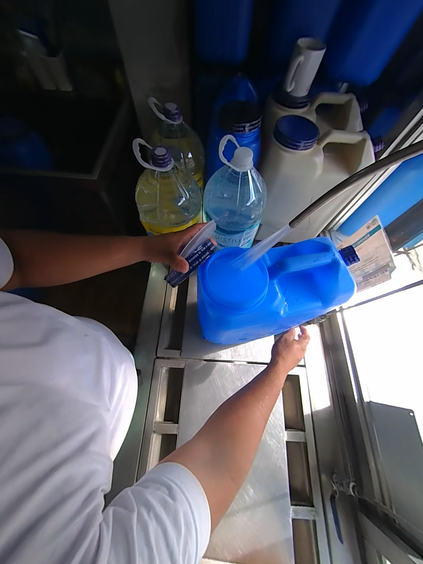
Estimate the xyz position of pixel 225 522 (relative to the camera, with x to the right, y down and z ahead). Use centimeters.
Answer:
(3.9, 66.0, 53.2)

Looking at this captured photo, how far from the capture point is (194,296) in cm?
79.5

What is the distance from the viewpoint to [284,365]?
0.418m

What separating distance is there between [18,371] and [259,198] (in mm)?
640

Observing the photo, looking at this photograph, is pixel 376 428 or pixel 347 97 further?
pixel 347 97

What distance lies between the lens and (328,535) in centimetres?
52.3

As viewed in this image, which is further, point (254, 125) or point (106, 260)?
point (254, 125)

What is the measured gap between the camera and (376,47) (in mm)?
605

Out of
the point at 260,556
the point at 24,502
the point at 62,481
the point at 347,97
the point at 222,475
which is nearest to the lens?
the point at 24,502

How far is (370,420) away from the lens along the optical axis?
0.569 meters

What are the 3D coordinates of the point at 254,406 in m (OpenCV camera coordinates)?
(0.077, 0.223, 0.346)

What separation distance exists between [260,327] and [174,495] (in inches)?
11.16

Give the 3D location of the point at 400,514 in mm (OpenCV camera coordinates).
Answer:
(409, 502, 418)

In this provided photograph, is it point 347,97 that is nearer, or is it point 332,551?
point 332,551

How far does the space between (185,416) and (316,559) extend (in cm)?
49.8

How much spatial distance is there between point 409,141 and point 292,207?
1.082 ft

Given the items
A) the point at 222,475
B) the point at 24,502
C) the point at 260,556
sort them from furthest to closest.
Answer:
the point at 260,556 → the point at 222,475 → the point at 24,502

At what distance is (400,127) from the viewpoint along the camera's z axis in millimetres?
539

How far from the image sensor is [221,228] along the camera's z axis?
23.68 inches

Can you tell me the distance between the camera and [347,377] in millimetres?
654

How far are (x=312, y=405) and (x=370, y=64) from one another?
3.748 ft

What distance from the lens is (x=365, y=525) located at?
52.9 centimetres

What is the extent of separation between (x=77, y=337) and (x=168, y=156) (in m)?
0.438
